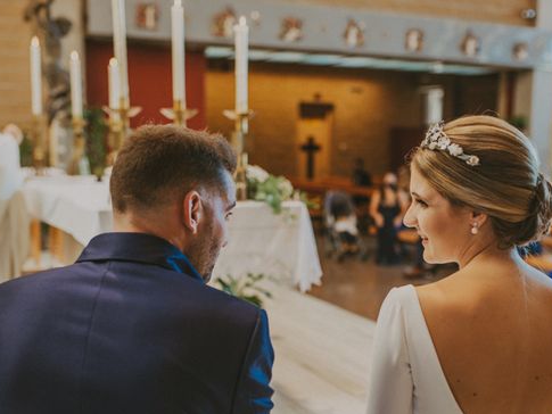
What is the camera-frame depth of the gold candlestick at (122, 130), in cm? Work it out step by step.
Edges: (138, 106), (106, 166)
Actual size parallel to the image plane ≈ 39.1 cm
Size in pixels = sqrt((138 - 106)^2 + (166 - 106)^2) = 68 px
Focal length ≈ 740 px
Depth = focal length * actual size / size in pixels = 740 * 39.1 / 68 = 425.5 cm
